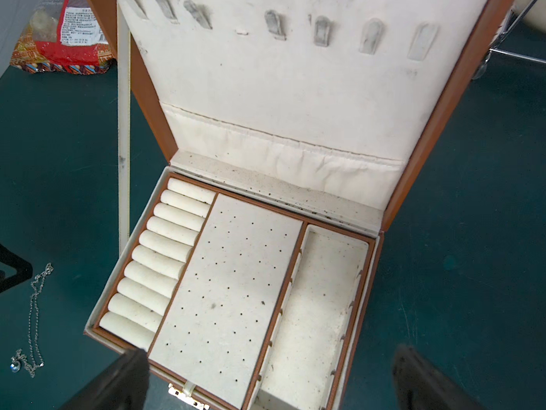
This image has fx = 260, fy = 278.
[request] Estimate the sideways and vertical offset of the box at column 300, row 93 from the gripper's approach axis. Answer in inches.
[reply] right: 0.9 and up: 3.1
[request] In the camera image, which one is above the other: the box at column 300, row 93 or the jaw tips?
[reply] The box at column 300, row 93
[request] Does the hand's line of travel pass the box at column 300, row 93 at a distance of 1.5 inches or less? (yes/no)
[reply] No
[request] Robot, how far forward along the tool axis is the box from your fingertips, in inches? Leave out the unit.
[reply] 5.8
